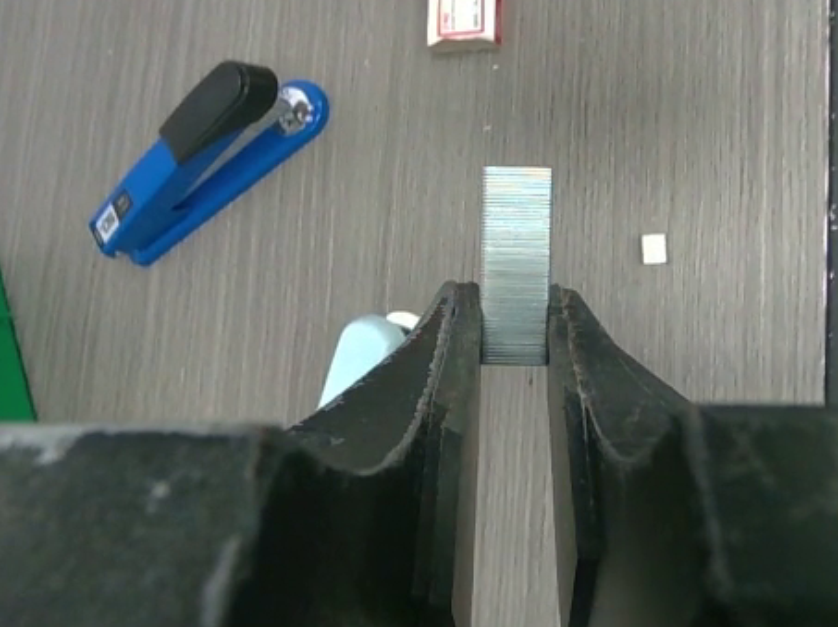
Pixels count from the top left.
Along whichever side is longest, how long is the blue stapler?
6 inches.
